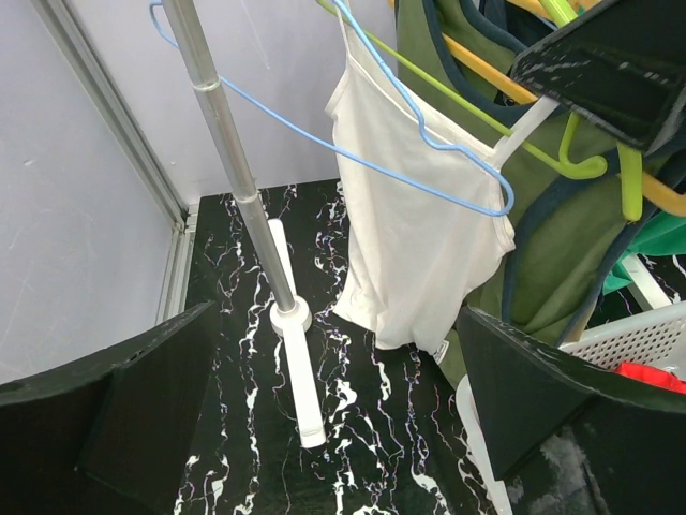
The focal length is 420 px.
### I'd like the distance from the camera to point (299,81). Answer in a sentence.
From the viewpoint of this photo, point (299,81) is 62.8 centimeters away.

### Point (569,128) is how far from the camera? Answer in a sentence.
Point (569,128) has a depth from the camera of 26.5 centimeters.

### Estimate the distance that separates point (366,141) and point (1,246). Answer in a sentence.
distance from point (366,141) to point (1,246) is roughly 37.5 centimeters

